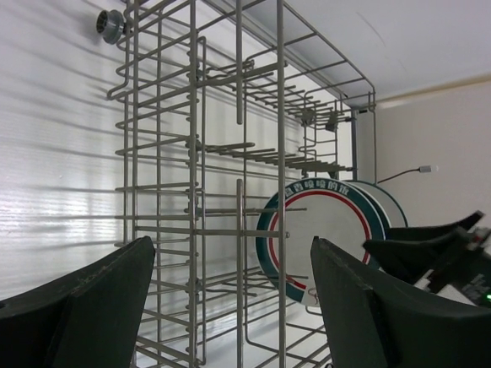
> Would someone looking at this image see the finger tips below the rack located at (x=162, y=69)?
yes
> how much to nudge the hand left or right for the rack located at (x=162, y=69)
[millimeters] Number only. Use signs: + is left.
102
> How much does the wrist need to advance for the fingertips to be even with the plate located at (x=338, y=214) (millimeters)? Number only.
256
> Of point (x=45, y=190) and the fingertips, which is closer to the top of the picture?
point (x=45, y=190)
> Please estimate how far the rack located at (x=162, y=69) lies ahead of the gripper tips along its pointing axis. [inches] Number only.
13.4
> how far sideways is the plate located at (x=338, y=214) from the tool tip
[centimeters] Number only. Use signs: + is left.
-16.5
